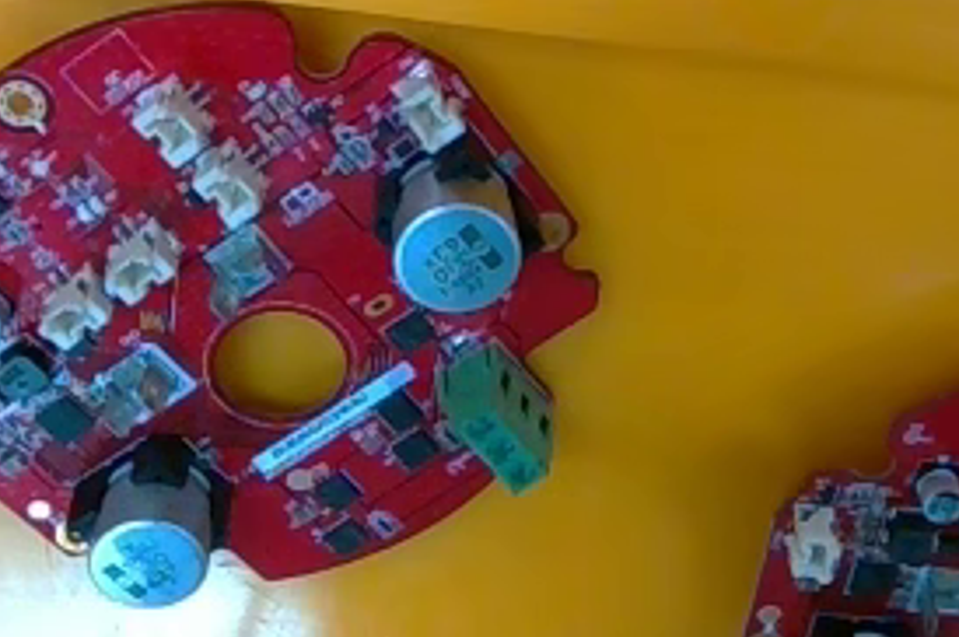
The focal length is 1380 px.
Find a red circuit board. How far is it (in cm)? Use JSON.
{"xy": [36, 176], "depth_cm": 17.5}
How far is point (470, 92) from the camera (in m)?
0.179
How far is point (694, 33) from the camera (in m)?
0.122
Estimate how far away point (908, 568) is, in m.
0.210
